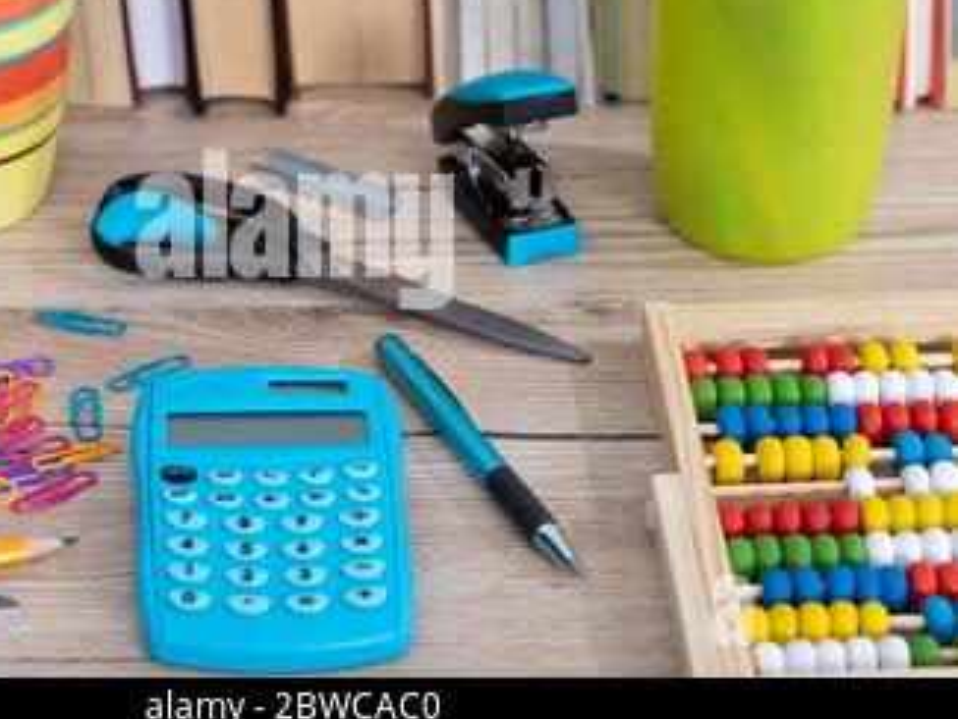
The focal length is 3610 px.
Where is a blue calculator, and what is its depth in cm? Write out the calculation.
Pixel: (272, 523)
Opposite edges: (240, 369), (302, 673)
Apparent size = sqrt((302 - 240)**2 + (673 - 369)**2) = 310 px
Physical size ~ 8.1 cm
Depth = focal length * physical size / apparent size = 3610 * 8.1 / 310 = 94.3 cm
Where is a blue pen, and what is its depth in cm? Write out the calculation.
Pixel: (476, 449)
Opposite edges: (381, 340), (576, 573)
Apparent size = sqrt((576 - 381)**2 + (573 - 340)**2) = 304 px
Physical size ~ 8.2 cm
Depth = focal length * physical size / apparent size = 3610 * 8.2 / 304 = 97.4 cm
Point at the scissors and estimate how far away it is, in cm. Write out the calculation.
Pixel: (269, 251)
Opposite edges: (104, 204), (588, 358)
Apparent size = sqrt((588 - 104)**2 + (358 - 204)**2) = 508 px
Physical size ~ 14.8 cm
Depth = focal length * physical size / apparent size = 3610 * 14.8 / 508 = 105.2 cm
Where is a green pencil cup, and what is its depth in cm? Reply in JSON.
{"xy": [773, 86], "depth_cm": 101.3}
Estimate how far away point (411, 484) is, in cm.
97.5
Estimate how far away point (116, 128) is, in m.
1.130
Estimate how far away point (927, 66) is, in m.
1.112
